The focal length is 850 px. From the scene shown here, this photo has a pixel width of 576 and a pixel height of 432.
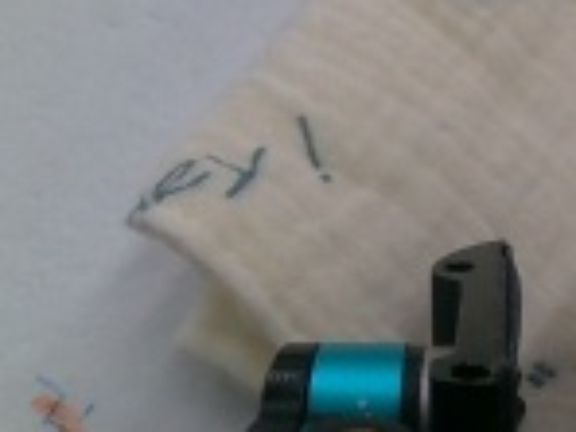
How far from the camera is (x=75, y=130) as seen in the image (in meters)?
0.15

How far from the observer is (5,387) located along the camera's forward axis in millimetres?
125

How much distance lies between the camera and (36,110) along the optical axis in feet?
0.49

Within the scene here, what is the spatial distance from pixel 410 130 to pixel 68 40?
63 mm

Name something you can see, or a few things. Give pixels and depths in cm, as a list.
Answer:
- cloth (535, 99): 13.8 cm

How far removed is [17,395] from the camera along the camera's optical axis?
0.408 feet

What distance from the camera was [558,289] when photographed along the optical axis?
0.366 ft

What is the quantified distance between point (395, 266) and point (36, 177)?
0.200 ft

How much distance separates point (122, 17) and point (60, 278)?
5.1 centimetres

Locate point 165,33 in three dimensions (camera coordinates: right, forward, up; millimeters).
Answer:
(-20, 156, 31)

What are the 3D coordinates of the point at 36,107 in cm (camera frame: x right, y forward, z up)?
(-3.9, 15.1, 1.7)

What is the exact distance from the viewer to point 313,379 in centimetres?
8.2

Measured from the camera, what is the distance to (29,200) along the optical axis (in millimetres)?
141

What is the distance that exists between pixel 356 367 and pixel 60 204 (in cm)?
7.2

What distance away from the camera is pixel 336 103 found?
0.13 meters

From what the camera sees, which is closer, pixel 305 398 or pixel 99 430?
pixel 305 398

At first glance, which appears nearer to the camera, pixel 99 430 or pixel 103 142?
pixel 99 430

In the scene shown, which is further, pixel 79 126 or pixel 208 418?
pixel 79 126
